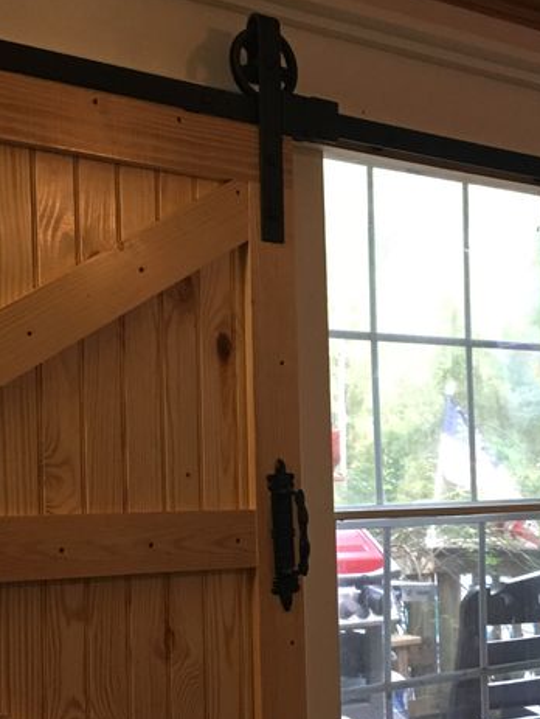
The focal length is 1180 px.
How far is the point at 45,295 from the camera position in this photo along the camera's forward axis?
2.13 meters

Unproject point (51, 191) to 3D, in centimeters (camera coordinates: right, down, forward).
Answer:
(-39, -30, 219)

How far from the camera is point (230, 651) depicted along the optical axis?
2.26m

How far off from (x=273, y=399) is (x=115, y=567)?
474 millimetres

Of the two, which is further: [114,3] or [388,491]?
[388,491]

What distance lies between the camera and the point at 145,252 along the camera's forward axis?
224 centimetres

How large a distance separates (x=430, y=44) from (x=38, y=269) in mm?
1189

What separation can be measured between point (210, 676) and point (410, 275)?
46.9 inches

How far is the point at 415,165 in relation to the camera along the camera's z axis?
110 inches

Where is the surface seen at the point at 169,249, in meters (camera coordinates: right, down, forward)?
(-0.19, -0.20, 2.27)

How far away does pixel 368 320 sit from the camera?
9.43ft

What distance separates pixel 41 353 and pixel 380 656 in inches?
46.7

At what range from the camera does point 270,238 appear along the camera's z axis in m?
2.41

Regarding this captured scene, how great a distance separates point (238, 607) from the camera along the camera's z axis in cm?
229

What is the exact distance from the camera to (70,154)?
2.22 metres

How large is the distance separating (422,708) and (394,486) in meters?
0.55

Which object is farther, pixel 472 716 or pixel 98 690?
pixel 472 716

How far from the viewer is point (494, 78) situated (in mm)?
2977

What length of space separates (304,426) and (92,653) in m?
0.71

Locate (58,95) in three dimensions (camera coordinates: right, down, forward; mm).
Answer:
(-377, -469, 2213)
